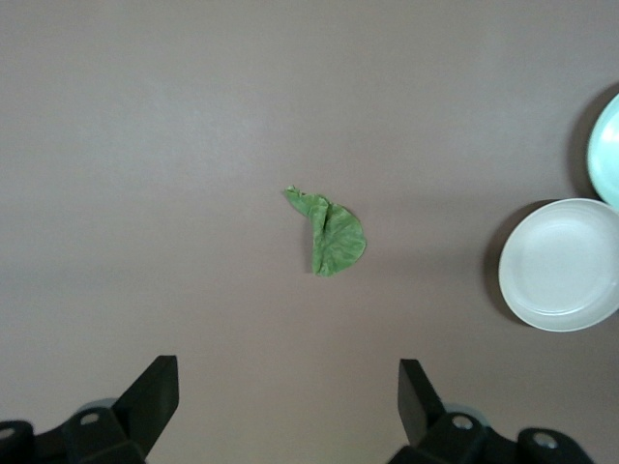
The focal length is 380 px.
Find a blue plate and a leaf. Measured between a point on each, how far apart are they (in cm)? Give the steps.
Blue plate: at (603, 155), depth: about 51.6 cm
Leaf: at (338, 248), depth: about 55.8 cm
Offset in the image plane: about 38.7 cm
Depth offset = 55.8 - 51.6 = 4.2 cm
Distance = sqrt(offset in the image plane^2 + depth offset^2) = sqrt(38.7^2 + 4.2^2) = 38.9 cm
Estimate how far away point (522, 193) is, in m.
0.54
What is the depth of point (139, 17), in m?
0.51
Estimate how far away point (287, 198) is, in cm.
54.9
